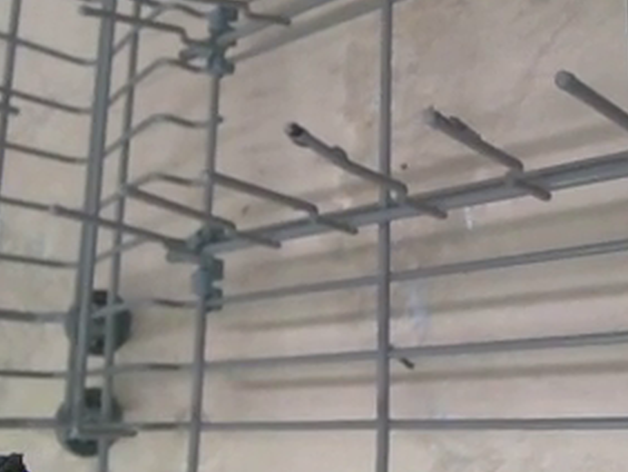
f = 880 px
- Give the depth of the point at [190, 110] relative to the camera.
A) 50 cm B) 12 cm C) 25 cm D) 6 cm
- A)
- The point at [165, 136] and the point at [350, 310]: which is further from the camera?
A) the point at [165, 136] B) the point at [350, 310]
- A)
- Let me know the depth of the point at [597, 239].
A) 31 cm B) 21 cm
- A)
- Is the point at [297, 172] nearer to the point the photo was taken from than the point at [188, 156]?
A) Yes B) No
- A)
